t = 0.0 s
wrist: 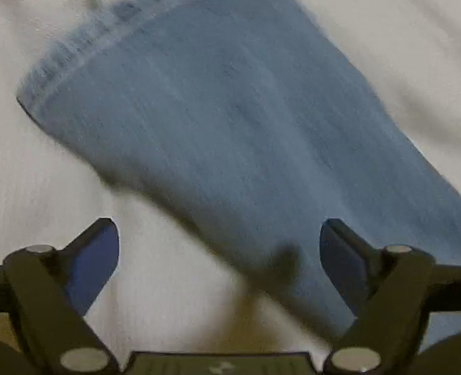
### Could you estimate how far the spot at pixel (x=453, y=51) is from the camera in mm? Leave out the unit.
337

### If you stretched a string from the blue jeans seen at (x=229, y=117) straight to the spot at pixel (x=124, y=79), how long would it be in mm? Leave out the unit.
54

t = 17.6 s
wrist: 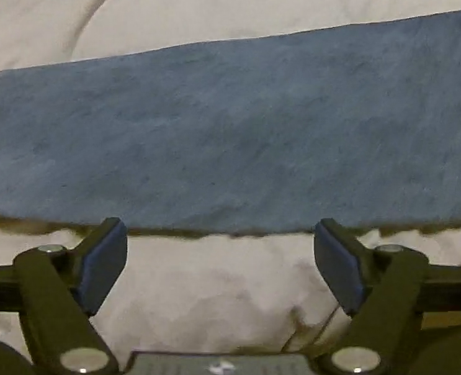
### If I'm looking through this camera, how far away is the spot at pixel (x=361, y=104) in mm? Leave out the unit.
419

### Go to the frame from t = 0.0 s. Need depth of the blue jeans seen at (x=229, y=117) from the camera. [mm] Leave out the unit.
224

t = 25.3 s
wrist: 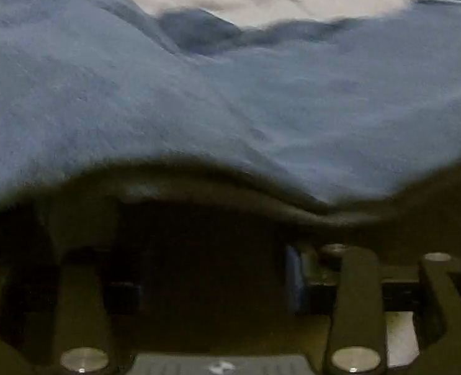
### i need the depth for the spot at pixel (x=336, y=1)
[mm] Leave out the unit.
515

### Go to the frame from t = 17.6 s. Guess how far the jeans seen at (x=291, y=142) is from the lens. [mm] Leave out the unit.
413

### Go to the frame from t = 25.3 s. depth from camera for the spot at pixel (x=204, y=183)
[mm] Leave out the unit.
113

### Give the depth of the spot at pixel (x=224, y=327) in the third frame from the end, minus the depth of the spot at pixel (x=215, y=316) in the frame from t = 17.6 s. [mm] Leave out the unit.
-152

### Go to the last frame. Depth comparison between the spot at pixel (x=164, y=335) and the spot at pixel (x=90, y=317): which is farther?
spot at pixel (x=164, y=335)

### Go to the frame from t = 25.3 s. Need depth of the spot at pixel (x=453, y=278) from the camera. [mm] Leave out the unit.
89

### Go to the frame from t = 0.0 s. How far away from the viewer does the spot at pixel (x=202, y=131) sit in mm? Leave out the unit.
219

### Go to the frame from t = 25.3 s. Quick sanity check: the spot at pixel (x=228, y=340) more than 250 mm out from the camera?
no

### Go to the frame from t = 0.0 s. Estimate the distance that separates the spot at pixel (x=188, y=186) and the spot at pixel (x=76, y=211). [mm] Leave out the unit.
55

